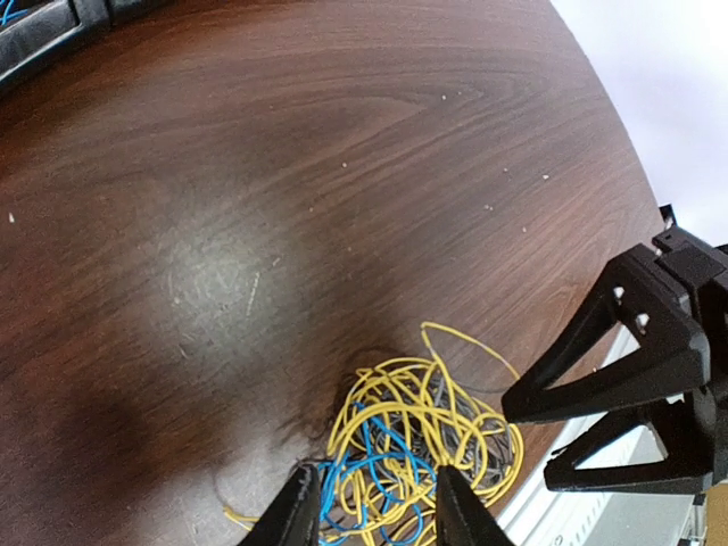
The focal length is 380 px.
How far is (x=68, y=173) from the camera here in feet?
0.421

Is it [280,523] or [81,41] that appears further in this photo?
[81,41]

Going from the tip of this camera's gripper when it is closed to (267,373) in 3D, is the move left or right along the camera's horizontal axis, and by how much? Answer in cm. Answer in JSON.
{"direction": "left", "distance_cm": 4.8}

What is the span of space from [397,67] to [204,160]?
0.158m

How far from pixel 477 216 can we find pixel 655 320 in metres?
0.164

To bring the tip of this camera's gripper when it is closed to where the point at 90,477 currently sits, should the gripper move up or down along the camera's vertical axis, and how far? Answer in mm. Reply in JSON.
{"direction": "down", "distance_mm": 26}

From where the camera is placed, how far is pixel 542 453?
25.2 cm

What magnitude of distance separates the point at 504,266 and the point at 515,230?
0.119ft

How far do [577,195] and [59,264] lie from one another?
0.415 metres

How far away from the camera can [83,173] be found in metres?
0.132

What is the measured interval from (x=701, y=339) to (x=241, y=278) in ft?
0.580

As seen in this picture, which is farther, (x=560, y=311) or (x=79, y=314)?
(x=560, y=311)

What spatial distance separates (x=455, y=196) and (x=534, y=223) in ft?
0.289

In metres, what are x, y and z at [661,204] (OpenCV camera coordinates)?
(0.537, -0.150, 0.565)

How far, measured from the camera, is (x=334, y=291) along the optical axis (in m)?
0.189

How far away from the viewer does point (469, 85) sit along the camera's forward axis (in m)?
0.284

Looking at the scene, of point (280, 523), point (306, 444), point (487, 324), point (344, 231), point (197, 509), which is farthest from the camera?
point (487, 324)

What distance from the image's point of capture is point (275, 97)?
190 mm

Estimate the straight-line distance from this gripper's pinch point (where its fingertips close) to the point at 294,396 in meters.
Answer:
0.084

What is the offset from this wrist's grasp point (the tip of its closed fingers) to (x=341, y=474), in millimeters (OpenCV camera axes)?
(-16, 33, 66)

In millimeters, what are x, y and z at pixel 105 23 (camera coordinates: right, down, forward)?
(-123, -120, 117)

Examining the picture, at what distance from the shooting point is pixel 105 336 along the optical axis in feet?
0.426

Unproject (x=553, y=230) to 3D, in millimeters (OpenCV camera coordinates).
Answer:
(156, -47, 306)

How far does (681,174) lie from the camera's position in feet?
1.660

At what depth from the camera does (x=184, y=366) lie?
0.477 feet

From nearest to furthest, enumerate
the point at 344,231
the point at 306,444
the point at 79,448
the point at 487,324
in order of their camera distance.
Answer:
1. the point at 79,448
2. the point at 306,444
3. the point at 344,231
4. the point at 487,324

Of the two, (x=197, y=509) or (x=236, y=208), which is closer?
(x=197, y=509)
